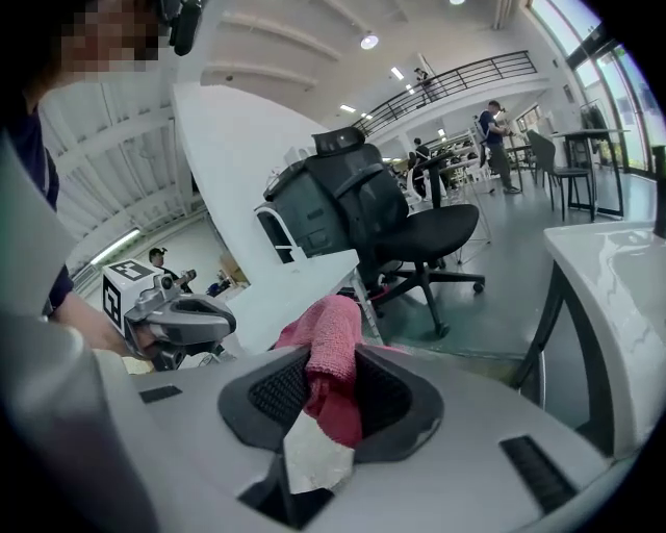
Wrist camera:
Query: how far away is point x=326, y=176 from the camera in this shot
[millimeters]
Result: 769 mm.
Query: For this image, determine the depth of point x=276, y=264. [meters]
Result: 1.095 m.
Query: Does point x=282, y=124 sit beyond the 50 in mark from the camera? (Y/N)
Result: Y.
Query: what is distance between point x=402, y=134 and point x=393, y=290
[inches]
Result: 228.5 in.
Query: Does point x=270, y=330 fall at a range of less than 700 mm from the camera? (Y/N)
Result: Y.
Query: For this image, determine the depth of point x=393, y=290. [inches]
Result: 34.1 in.
